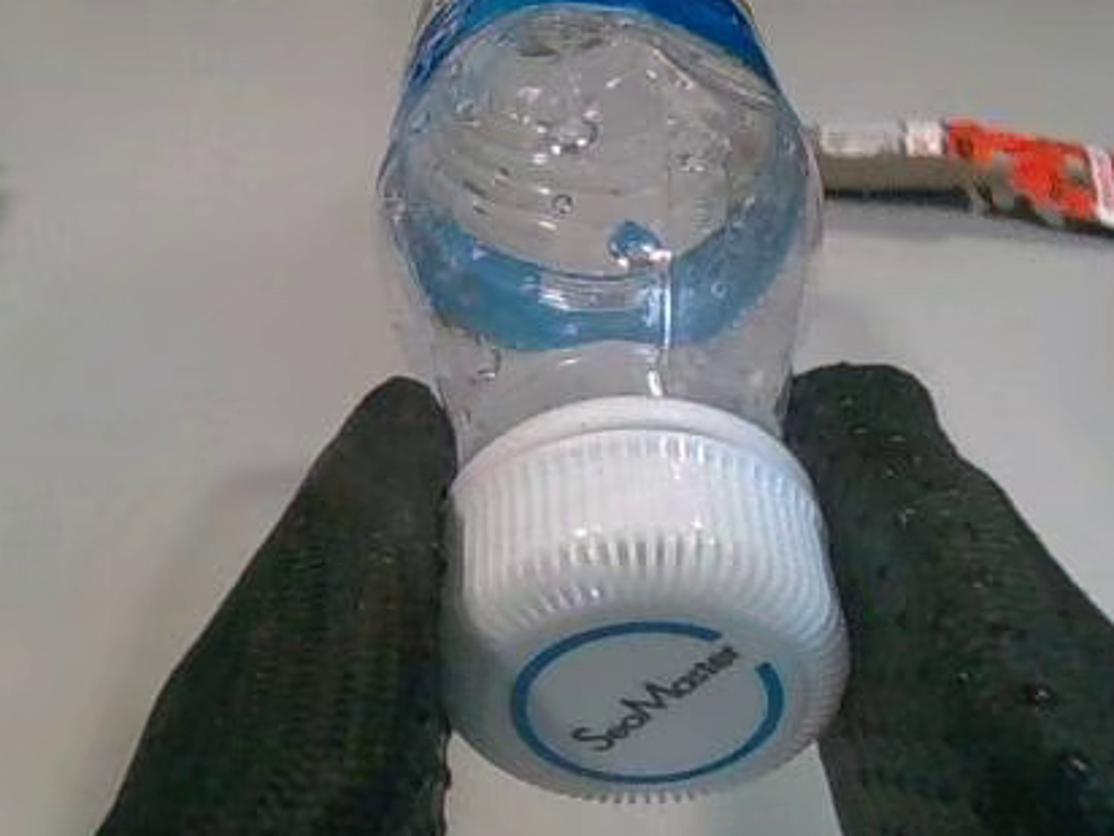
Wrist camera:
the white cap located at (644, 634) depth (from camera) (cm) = 7
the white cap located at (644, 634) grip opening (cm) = 3
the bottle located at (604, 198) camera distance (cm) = 11
